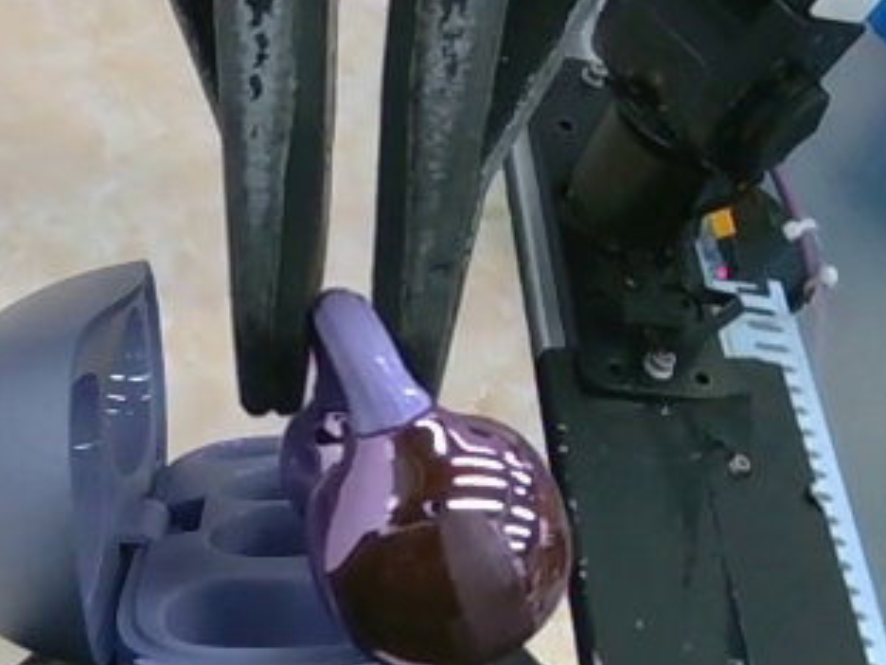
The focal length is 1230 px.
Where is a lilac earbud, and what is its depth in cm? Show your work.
Position in the image: (424, 493)
Endpoints: (323, 586), (472, 415)
Size in the image = √((472 - 323)² + (586 - 415)²) = 227 px
Physical size ≈ 1.5 cm
Depth = focal length · physical size / size in the image = 1230 · 1.5 / 227 = 8.1 cm
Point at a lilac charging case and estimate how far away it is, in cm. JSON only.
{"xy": [115, 555], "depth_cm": 10.4}
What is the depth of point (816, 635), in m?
0.47
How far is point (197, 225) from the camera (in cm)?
51.0
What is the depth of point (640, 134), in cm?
50.1
